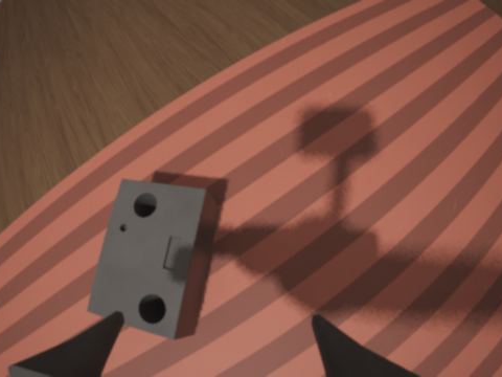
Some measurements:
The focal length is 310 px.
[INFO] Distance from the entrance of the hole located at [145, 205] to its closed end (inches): 1.1 inches
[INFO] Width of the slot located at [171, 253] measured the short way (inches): 0.3 inches
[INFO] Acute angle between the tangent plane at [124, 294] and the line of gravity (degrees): 90°
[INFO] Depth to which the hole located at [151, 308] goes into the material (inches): 1.2 inches
